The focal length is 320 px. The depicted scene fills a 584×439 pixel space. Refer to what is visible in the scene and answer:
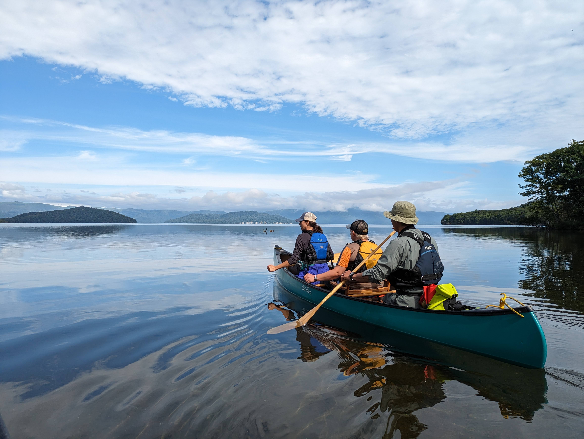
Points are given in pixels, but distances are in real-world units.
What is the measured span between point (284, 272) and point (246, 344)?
4.76 metres

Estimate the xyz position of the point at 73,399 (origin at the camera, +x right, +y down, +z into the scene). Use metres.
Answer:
(-2.93, 2.42, 4.27)

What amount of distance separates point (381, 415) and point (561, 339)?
15.5ft

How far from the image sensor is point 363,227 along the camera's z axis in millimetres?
7852

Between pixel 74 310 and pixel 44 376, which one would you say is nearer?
pixel 44 376

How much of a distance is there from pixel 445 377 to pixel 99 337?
6670 mm

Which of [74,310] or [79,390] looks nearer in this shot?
[79,390]

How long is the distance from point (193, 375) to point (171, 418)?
1.07 meters

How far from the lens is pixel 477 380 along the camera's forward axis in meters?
4.68

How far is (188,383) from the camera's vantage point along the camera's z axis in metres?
4.64

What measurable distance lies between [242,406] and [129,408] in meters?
1.44

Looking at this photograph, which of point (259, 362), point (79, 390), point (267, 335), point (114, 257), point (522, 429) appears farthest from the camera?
point (114, 257)

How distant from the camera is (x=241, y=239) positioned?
140 ft

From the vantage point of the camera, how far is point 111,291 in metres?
11.2

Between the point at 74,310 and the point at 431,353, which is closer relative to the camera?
the point at 431,353

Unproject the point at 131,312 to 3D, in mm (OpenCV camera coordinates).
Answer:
(-4368, 2539, 8641)

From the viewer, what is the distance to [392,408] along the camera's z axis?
397 centimetres

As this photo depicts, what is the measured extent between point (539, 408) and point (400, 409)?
5.64 feet

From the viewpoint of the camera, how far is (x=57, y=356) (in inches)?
225

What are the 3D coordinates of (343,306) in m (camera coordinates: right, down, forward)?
(1.25, 2.13, 7.79)

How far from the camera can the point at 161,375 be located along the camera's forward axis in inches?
194

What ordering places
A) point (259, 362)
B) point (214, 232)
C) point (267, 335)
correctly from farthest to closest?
point (214, 232) → point (267, 335) → point (259, 362)

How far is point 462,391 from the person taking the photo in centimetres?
438
